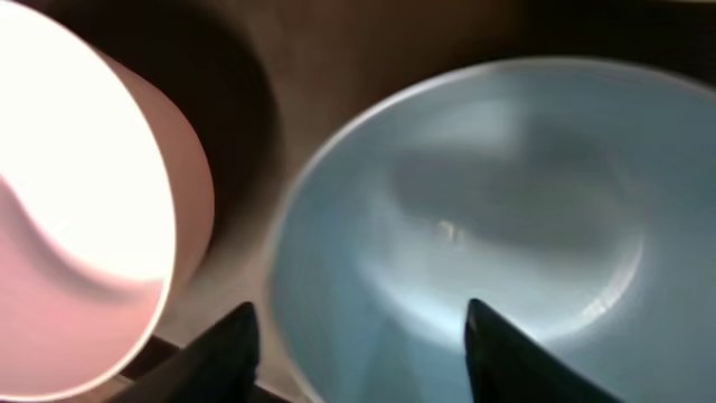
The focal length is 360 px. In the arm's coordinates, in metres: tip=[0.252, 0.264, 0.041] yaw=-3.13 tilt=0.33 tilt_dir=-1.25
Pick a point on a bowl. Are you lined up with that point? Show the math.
Bowl: at (510, 190)
Going straight down, the gripper lands at: (367, 277)
Offset right in the picture ≈ 0.051 m
Offset up in the picture ≈ 0.034 m
Picture right, in the arm's axes = (cos(yaw), sin(yaw)) = (cos(-3.13), sin(-3.13)) = (-1.000, -0.012)
Picture up, in the arm's axes = (-sin(yaw), cos(yaw)) = (0.012, -1.000)
Move = offset right * picture right + offset up * picture up = 0.051 * (-1.000, -0.012) + 0.034 * (0.012, -1.000) = (-0.051, -0.035) m
Goal = tip + move = (0.252, 0.264) + (-0.051, -0.035) = (0.201, 0.229) m
Distance to move = sqrt((-0.051)^2 + (-0.035)^2) = 0.062 m
Lined up (within 0.02 m)? 0.062 >= 0.02, so no
